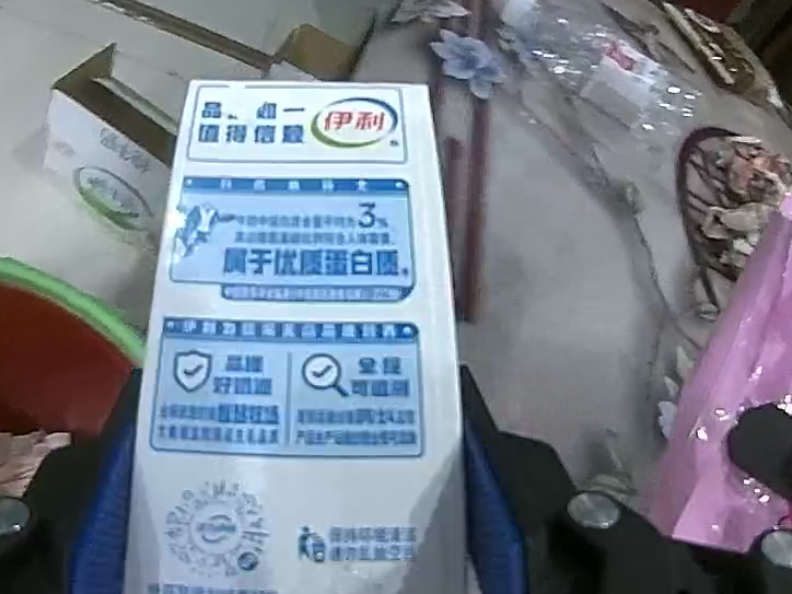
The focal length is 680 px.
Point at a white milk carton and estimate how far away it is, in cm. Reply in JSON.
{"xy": [298, 337], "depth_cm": 10.8}
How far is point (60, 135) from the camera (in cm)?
108.1
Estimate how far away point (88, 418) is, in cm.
40.4
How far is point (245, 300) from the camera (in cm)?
11.1
